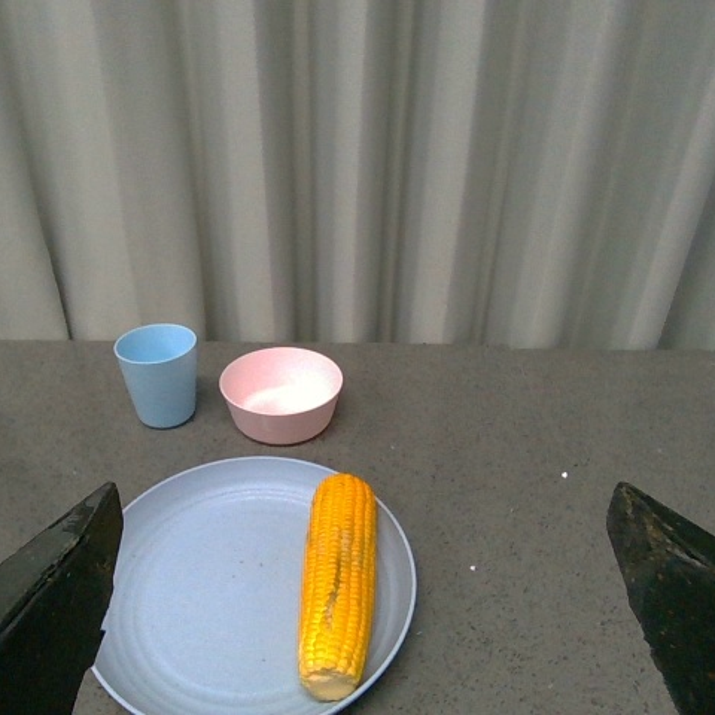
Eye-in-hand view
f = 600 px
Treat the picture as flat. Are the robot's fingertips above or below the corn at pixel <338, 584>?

above

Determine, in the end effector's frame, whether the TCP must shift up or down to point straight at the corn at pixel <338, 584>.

down

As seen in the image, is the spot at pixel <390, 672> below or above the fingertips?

below

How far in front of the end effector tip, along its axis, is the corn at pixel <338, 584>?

approx. 17.5 cm

